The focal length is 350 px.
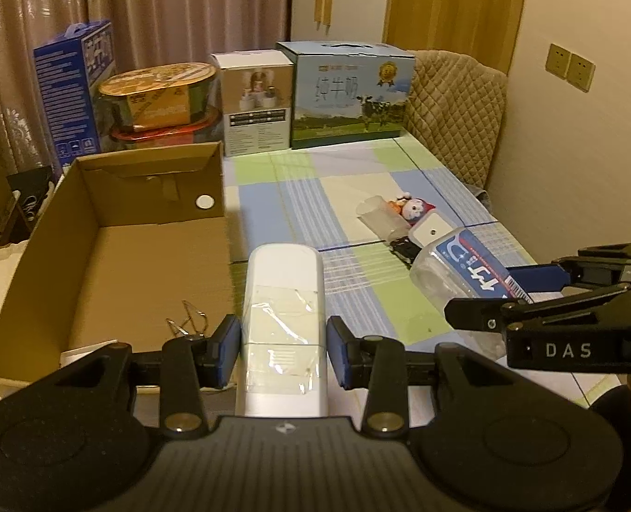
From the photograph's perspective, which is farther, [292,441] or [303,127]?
[303,127]

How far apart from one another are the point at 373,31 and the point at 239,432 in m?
0.938

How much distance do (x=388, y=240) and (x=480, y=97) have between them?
67.2 cm

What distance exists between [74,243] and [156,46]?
1303 millimetres

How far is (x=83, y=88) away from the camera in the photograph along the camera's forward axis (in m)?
0.408

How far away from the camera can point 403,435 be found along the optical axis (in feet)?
0.197

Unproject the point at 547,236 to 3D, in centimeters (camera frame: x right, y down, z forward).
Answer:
(74.3, -5.1, 92.4)

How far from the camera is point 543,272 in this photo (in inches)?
7.69

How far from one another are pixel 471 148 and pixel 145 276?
962 mm

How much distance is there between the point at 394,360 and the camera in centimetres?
9.1

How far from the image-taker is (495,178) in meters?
1.089

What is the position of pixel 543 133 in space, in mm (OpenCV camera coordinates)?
(711, -361, 849)

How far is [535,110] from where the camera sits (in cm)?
84.8

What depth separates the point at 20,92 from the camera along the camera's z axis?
101.5 cm

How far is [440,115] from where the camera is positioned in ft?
2.774

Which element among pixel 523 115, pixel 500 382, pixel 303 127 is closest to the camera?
pixel 500 382

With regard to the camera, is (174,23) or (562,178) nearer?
(562,178)

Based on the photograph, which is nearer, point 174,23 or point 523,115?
point 523,115

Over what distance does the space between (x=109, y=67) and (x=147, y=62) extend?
910 millimetres

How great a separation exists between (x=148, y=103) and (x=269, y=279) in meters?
0.463

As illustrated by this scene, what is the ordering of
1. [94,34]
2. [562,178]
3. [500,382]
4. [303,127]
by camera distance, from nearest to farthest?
[500,382] → [94,34] → [303,127] → [562,178]

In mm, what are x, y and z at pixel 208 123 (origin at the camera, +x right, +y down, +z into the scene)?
(-187, -235, 559)

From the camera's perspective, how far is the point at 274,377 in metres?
0.136
